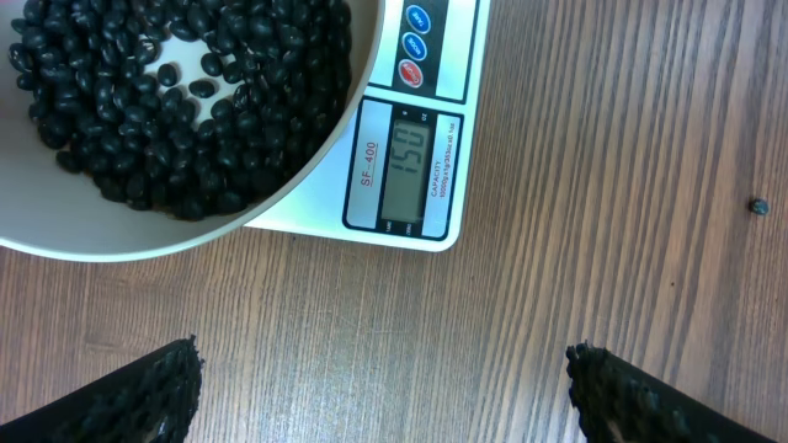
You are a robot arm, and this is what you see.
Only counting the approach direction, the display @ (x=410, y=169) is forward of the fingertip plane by 13 cm.
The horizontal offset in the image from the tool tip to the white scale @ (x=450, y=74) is 3 cm right.
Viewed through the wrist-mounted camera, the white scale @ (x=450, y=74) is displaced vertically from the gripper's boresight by 5 cm up.
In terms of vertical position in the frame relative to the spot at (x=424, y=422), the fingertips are further up.
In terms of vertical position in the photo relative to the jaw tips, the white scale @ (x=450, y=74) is further up.
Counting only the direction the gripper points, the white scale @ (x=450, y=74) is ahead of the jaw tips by 15 cm.
